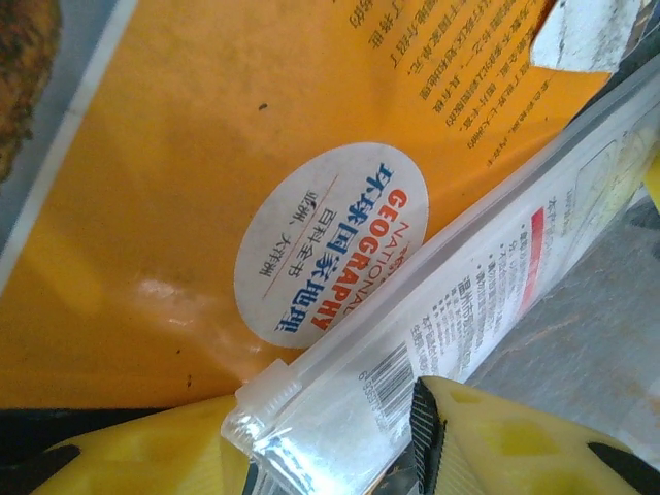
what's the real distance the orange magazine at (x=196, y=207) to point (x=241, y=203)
0.8 cm.
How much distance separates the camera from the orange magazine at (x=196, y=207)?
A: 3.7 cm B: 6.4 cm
B
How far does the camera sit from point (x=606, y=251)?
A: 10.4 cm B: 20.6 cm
B
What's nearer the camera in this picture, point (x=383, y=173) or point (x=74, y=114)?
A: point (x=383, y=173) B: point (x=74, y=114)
B
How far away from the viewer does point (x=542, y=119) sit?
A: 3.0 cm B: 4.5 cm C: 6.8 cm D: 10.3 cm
D
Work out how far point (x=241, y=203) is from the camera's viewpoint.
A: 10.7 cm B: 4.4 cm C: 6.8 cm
C
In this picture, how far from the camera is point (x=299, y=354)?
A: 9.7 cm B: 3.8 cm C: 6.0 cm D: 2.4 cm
A
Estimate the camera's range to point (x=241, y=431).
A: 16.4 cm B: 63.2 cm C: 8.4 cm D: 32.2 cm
C
